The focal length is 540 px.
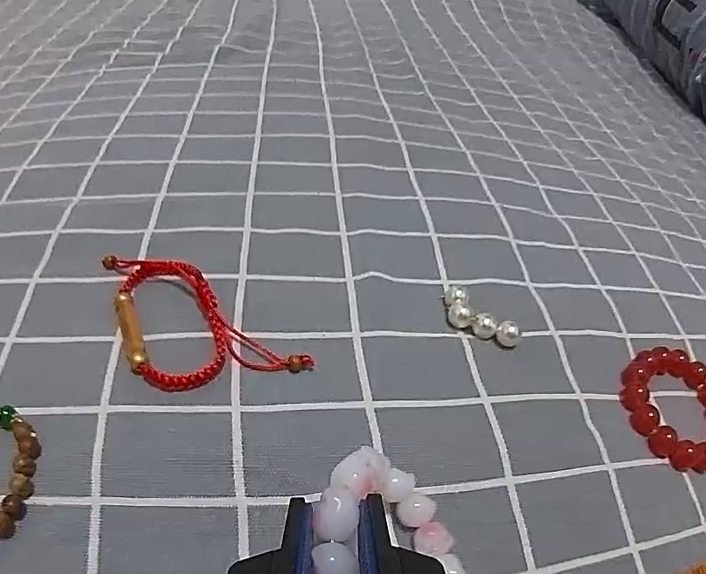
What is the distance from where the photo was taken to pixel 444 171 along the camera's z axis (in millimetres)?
359

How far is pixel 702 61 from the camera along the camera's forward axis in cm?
62.1

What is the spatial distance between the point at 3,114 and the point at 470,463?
1.386ft

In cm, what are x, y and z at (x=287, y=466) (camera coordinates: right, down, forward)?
(-2.3, 6.2, 17.7)

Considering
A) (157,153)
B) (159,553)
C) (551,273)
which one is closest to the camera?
(159,553)

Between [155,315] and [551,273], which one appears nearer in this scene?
[155,315]

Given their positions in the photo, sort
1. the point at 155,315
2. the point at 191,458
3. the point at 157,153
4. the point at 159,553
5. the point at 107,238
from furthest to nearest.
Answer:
the point at 157,153 > the point at 107,238 > the point at 155,315 > the point at 191,458 > the point at 159,553

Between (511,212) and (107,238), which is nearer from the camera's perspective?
(107,238)

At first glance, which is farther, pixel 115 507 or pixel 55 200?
pixel 55 200

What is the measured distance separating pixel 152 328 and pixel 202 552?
0.099 m

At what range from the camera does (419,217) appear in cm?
30.8

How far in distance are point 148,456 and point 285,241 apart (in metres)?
0.134

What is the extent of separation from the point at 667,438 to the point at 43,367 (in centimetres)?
27.3

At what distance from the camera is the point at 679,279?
322mm

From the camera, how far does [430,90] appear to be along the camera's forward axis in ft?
1.589

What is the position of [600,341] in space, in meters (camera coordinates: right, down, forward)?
(0.128, 0.024, 0.257)

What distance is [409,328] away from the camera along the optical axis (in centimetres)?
23.8

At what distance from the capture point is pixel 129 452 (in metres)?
0.170

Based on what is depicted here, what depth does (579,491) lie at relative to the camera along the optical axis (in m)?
0.190

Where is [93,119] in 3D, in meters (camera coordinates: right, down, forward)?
(-0.186, -0.132, 0.352)

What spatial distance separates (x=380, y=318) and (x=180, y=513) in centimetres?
12.2

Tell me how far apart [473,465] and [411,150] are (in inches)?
9.67

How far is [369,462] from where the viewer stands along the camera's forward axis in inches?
5.21
